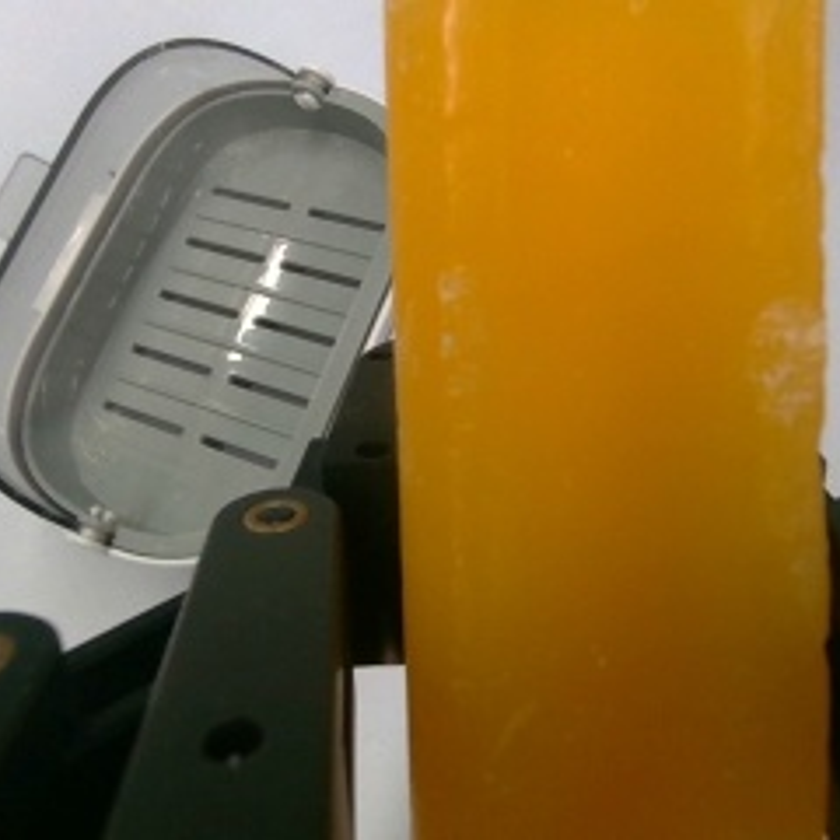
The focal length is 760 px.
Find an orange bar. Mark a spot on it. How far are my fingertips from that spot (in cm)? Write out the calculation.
Where the fingertips would meet: pixel (523, 387), depth ≈ 10.8 cm
Orange bar: pixel (607, 120), depth ≈ 6.6 cm
Forward = object depth - fingertip depth = 6.6 - 10.8 = -4.2 cm
Right of the fingertips ≈ 0.5 cm
Down from the fingertips ≈ -2.1 cm
Distance = √(forward² + right² + down²) = √((-4.2)² + 0.5² + (-2.1)²) = 4.7 cm
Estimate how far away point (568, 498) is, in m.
0.07
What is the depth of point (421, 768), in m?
0.07
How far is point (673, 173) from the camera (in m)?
0.07
